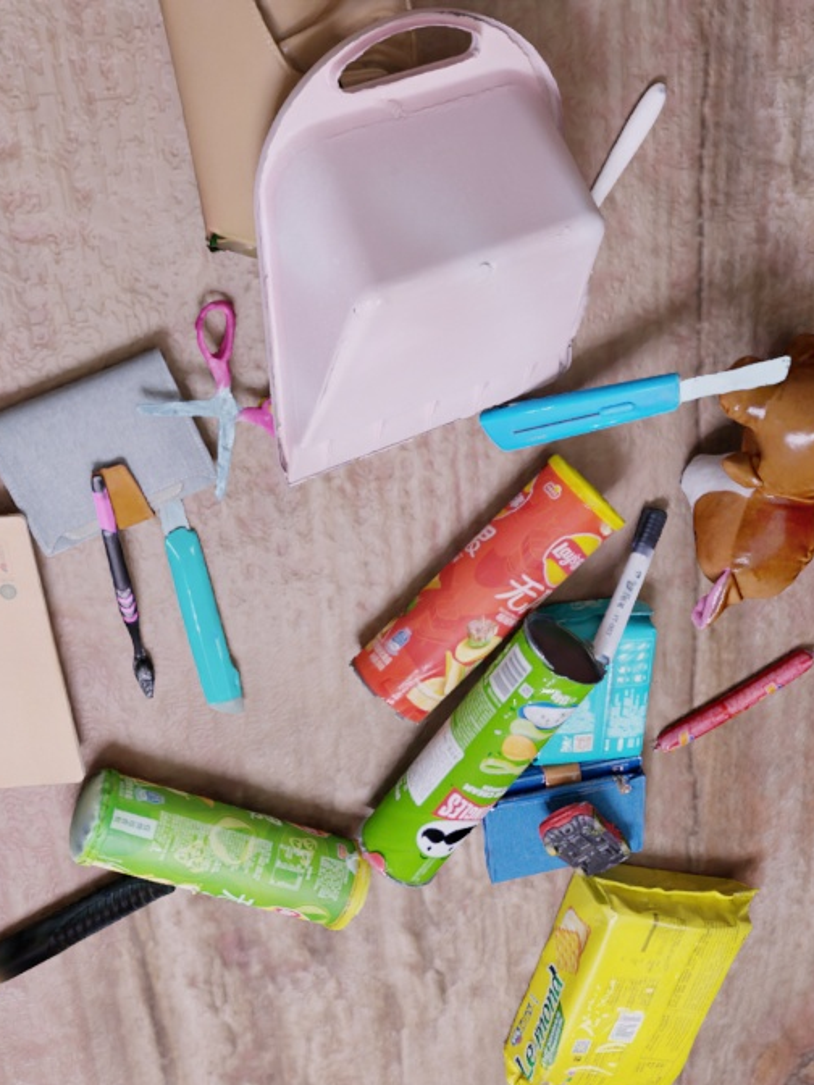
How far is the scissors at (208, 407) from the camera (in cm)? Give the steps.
Opposite edges: (224, 297), (220, 498)
Physical size parallel to the image plane ≈ 13.3 cm
Apparent size = √((224 − 220)² + (498 − 297)²) = 201 px
Focal length ≈ 1480 px
Distance = focal length × physical size ÷ apparent size = 1480 × 13.3 ÷ 201 = 97.9 cm
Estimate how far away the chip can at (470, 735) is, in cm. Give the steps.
Opposite edges: (574, 636), (381, 870)
Physical size parallel to the image plane ≈ 22.4 cm
Apparent size = √((574 − 381)² + (870 − 636)²) = 303 px
Distance = focal length × physical size ÷ apparent size = 1480 × 22.4 ÷ 303 = 109.4 cm
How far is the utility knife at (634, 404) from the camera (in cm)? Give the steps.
Opposite edges: (485, 434), (791, 361)
Physical size parallel to the image plane ≈ 21.4 cm
Apparent size = √((791 − 485)² + (434 − 361)²) = 315 px
Distance = focal length × physical size ÷ apparent size = 1480 × 21.4 ÷ 315 = 100.5 cm
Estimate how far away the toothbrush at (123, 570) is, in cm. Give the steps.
Opposite edges: (96, 470), (149, 697)
Physical size parallel to the image plane ≈ 16.0 cm
Apparent size = √((149 − 96)² + (697 − 470)²) = 233 px
Distance = focal length × physical size ÷ apparent size = 1480 × 16.0 ÷ 233 = 101.6 cm
